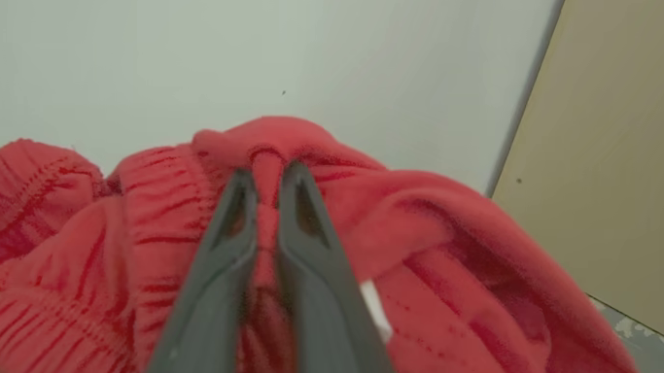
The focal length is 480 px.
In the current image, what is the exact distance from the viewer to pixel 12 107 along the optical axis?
0.392 meters

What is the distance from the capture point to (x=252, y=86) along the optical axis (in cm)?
61.0

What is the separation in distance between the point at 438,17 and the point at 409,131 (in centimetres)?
22.5

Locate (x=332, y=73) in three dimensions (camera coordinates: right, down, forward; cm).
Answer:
(0.0, -17.5, 72.3)

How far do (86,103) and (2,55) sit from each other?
9.1cm

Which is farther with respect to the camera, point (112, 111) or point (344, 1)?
point (344, 1)

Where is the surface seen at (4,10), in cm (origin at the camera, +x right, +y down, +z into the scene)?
(-28.0, -15.2, 35.8)

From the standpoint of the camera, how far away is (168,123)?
20.97 inches

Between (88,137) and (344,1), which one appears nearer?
(88,137)

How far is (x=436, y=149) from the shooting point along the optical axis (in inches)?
42.38

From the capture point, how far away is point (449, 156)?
1.127 meters

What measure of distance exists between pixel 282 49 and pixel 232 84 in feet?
0.298

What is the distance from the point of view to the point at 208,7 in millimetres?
514

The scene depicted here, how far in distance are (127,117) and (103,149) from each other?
0.044 meters

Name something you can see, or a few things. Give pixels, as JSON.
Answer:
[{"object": "gathered red cloth", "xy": [475, 338]}]

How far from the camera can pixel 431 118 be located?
1.007 metres

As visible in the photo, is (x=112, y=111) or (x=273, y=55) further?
(x=273, y=55)

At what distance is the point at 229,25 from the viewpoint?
545 millimetres
